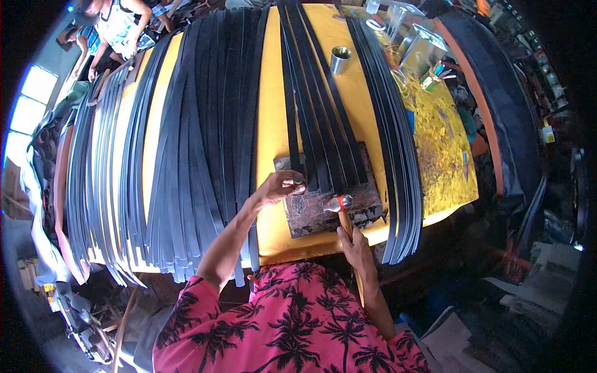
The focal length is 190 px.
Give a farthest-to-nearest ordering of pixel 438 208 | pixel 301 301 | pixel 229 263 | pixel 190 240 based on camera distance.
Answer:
pixel 438 208 → pixel 190 240 → pixel 229 263 → pixel 301 301

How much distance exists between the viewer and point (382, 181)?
58.0 centimetres

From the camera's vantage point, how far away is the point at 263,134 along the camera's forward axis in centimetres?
58.9

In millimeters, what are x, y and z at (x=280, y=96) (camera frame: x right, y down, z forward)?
(-53, -350, 600)

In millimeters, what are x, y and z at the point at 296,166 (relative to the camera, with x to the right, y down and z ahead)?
(2, -92, 561)

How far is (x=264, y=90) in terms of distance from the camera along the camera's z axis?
23.63 inches

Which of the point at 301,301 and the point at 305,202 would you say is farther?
the point at 305,202

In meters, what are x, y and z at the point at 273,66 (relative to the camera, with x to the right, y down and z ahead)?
(-0.084, -0.501, 0.605)

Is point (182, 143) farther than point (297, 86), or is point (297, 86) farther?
point (297, 86)

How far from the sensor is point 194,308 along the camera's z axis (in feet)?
0.770

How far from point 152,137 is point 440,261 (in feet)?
5.800

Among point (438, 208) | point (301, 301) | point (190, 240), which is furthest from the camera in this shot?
point (438, 208)

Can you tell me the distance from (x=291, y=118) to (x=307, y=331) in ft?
1.920

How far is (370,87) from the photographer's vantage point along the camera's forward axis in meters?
0.602

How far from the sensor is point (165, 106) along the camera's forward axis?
56.7cm

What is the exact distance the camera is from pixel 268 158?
0.584 meters

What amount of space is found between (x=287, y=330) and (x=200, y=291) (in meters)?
0.164

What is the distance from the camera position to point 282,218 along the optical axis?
568mm

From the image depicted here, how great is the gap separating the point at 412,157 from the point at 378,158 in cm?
13.6

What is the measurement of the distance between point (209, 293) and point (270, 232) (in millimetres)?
297

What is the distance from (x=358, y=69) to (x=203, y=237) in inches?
32.87

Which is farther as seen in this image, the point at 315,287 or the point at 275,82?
the point at 275,82

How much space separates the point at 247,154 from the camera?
0.578 m
